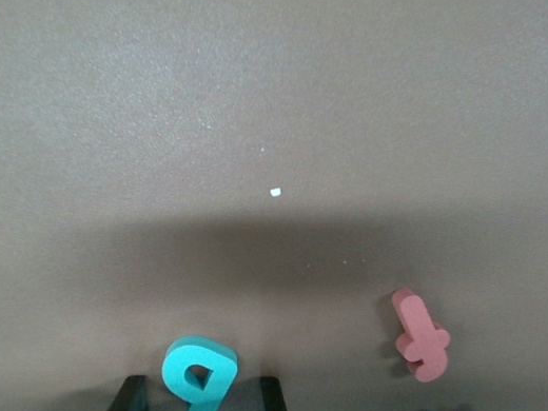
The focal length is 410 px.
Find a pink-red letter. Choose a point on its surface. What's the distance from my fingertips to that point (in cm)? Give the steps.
Where the fingertips would meet: pixel (202, 399), depth ≈ 16.4 cm
Pink-red letter: pixel (419, 336), depth ≈ 14.4 cm
Ahead = object depth - fingertip depth = 14.4 - 16.4 = -2.0 cm
Right of the fingertips ≈ 7.8 cm
Down from the fingertips ≈ -3.0 cm
Straight-line distance = √(ahead² + right² + down²) = √((-2.0)² + 7.8² + (-3.0)²) = 8.6 cm
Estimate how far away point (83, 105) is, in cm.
13.6
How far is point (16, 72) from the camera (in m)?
0.134
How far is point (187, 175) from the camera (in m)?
0.141
